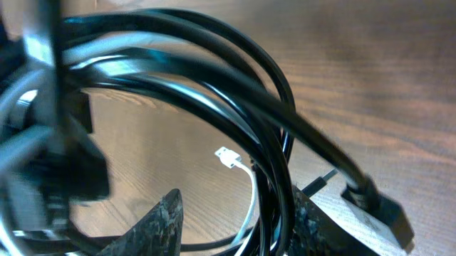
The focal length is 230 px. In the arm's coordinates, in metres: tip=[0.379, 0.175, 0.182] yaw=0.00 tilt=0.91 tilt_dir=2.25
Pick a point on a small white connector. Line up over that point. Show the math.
Small white connector: at (229, 156)
Spot straight below the gripper: (342, 194)
Error right in the image ≈ -0.147 m
Error up in the image ≈ 0.049 m
Image right, in the arm's axes = (cos(yaw), sin(yaw)) = (cos(0.00), sin(0.00)) = (1.000, 0.000)
Image up, in the arm's axes = (-sin(yaw), cos(yaw)) = (0.000, 1.000)
Move = error right · image right + error up · image up = -0.147 · (1.000, 0.000) + 0.049 · (0.000, 1.000) = (-0.147, 0.049) m
Target = tip + move = (0.379, 0.175) + (-0.147, 0.049) = (0.232, 0.224) m
Distance to move = √((-0.147)² + 0.049²) = 0.155 m
Lined up before the move (within 0.02 m)? 0.155 ≥ 0.02, so no
